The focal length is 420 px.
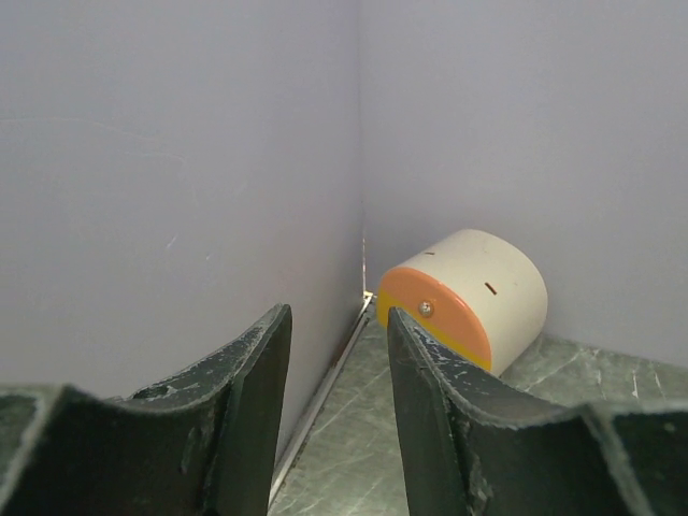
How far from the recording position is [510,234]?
0.75 metres

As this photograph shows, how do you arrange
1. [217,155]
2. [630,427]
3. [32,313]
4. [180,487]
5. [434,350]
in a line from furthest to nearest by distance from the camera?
[217,155] → [32,313] → [434,350] → [180,487] → [630,427]

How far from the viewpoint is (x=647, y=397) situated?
2.375ft

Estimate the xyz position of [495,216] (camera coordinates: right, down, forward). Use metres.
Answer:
(0.266, -0.077, 0.735)

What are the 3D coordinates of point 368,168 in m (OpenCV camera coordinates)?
(0.046, -0.169, 0.771)

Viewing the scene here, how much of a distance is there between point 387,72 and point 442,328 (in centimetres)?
40.2

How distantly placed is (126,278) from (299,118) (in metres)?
0.30

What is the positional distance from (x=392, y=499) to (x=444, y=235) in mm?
455

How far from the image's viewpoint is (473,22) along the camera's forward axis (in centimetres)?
56.7

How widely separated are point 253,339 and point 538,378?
77.7cm

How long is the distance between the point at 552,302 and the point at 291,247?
1.727ft

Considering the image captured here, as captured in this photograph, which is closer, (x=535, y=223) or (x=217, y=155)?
(x=217, y=155)

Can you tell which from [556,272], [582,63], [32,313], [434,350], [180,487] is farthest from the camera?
[556,272]

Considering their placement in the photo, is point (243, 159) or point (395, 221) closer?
point (243, 159)

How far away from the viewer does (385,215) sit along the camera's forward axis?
82.3cm

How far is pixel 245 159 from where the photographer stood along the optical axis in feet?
1.45

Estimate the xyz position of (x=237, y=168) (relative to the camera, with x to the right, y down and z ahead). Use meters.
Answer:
(-0.109, -0.095, 0.432)

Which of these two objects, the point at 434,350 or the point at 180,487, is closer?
the point at 180,487

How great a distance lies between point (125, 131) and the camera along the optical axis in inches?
11.99

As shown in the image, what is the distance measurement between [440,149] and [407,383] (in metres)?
0.64

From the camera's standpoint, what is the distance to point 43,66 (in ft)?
0.81

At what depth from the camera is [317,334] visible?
732 millimetres

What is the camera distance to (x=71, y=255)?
28.6 centimetres
